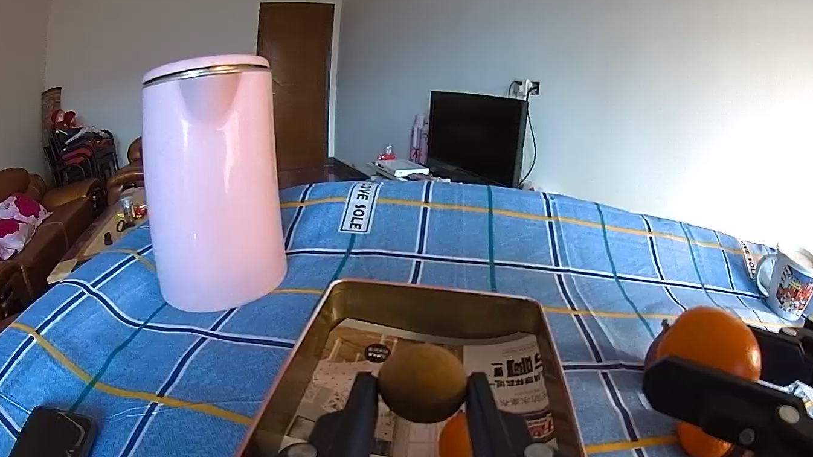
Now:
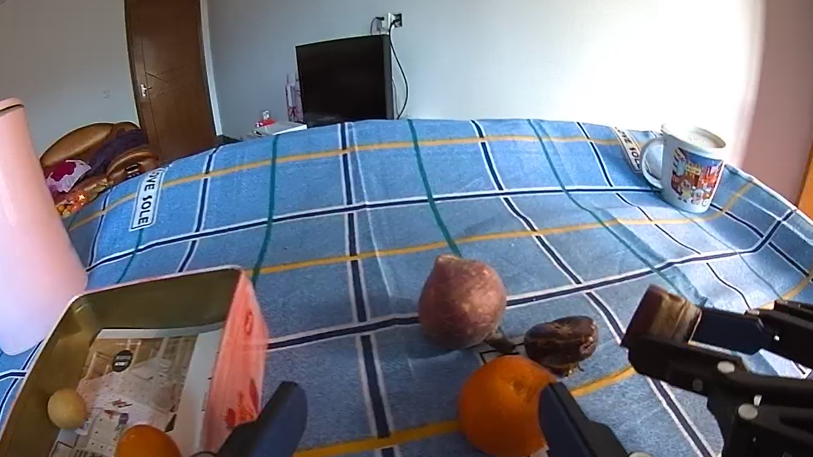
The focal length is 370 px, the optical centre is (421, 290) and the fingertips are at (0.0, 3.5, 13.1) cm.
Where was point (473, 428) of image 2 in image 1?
[687, 441]
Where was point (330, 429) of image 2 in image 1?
[599, 433]
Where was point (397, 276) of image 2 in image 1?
[611, 333]
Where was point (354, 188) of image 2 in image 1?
[559, 253]
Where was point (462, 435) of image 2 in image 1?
[679, 445]
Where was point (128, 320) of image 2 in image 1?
[378, 317]
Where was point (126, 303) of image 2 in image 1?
[380, 301]
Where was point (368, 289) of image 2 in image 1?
[596, 339]
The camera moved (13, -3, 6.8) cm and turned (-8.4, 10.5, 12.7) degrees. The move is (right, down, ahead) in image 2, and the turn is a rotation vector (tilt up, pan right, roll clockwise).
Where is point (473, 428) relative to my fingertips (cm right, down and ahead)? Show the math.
In image 1: (687, 441)
Lens distortion: too large to triangulate
Depth by eye ≈ 14.3 cm
Right of the camera ≈ 2.1 cm
Down from the camera ≈ 5.7 cm
From the fingertips = (right, down, depth) - fingertips = (2.1, 5.7, 14.3) - (0.0, 3.5, 13.1) = (2.1, 2.2, 1.2) cm
If I closed now, would that point be between the fingertips? no
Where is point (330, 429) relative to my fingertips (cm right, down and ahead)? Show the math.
In image 1: (599, 433)
Lens distortion: too large to triangulate
Depth by eye ≈ 16.4 cm
Right of the camera ≈ -4.3 cm
Down from the camera ≈ 6.6 cm
From the fingertips = (right, down, depth) - fingertips = (-4.3, 6.6, 16.4) - (0.0, 3.5, 13.1) = (-4.3, 3.1, 3.3) cm
If I closed now, would that point be between the fingertips? no
